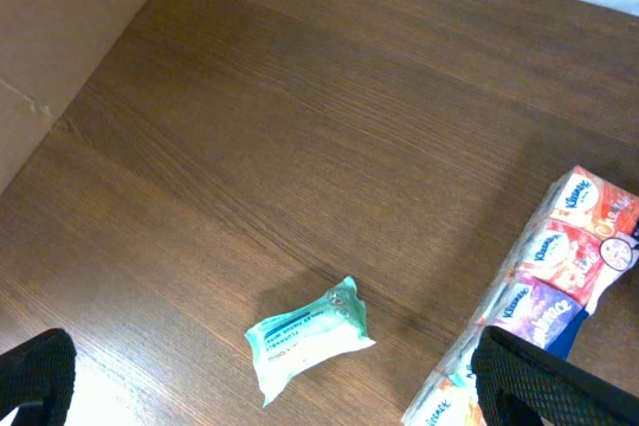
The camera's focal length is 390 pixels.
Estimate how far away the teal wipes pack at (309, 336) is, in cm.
35.6
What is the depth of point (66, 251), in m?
0.457
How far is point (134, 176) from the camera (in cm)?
47.0
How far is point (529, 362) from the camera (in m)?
0.071
